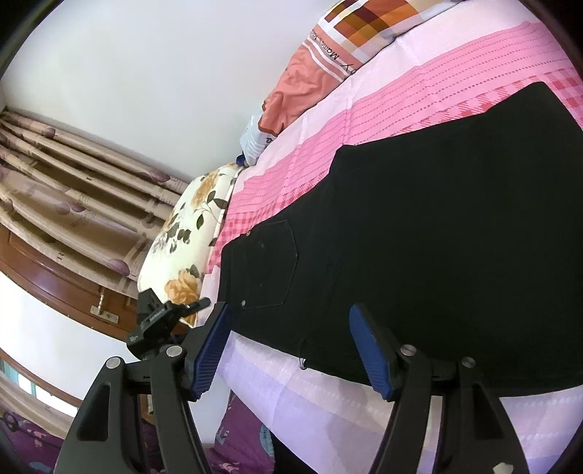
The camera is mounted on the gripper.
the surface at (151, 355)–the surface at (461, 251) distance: 44.1 cm
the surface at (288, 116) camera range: 57.2 cm
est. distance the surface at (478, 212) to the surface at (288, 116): 59.5 cm
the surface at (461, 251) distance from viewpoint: 11.7 cm
